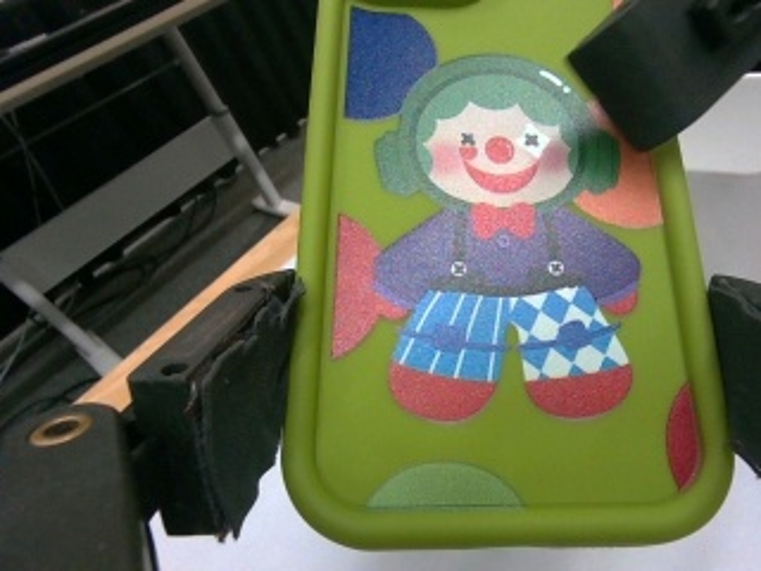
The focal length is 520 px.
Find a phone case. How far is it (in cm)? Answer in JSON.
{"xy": [505, 412], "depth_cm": 8.1}
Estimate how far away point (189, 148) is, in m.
1.65
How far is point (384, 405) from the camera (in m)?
0.08
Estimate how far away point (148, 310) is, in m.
1.69
